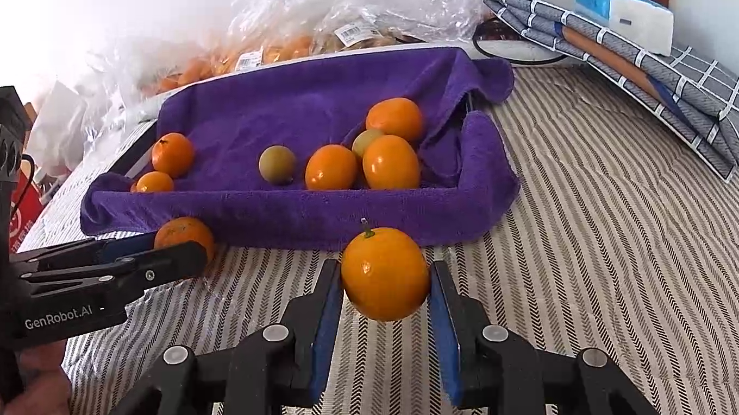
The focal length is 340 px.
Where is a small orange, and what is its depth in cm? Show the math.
Location: (331, 169)
Edges: (306, 167), (357, 167)
Size in pixels = 357 − 306 = 51 px
Actual size ≈ 3.1 cm
Distance = focal length × actual size / size in pixels = 340 × 3.1 / 51 = 20.7 cm
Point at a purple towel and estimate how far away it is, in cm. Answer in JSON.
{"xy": [307, 105], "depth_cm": 31.3}
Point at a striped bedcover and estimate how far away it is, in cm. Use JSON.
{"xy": [621, 247], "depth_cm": 14.7}
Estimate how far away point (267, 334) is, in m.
0.076
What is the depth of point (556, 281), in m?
0.143
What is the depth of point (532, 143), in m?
0.230
